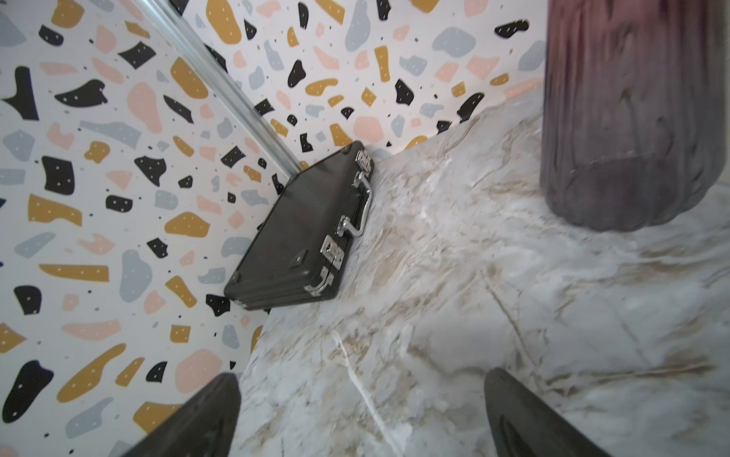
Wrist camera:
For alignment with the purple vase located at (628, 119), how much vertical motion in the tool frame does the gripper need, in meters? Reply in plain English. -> The vertical component of the purple vase located at (628, 119)'s offset from the gripper axis, in the wrist image, is 0.078 m up.
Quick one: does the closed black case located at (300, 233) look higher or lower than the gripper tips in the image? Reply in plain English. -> In the image, the closed black case located at (300, 233) appears higher than the gripper tips.
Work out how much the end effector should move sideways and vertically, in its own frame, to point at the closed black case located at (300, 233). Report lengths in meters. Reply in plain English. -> The sideways and vertical offset from the gripper's axis to the closed black case located at (300, 233) is 0.090 m to the left and 0.080 m down.
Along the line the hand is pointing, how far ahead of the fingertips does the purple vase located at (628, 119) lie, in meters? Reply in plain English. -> Moving straight along its axis, the tool tip reaches the level of the purple vase located at (628, 119) after 0.106 m.
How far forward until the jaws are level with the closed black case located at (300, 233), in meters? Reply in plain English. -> Along the tool axis, the closed black case located at (300, 233) sits beyond the tool tip by 0.282 m.
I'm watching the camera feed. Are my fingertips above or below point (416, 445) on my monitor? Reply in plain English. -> In the 2D image, the fingertips are above point (416, 445).
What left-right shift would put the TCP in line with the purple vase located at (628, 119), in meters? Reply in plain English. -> Taken left-right from the claw, the purple vase located at (628, 119) is located 0.162 m to the right.
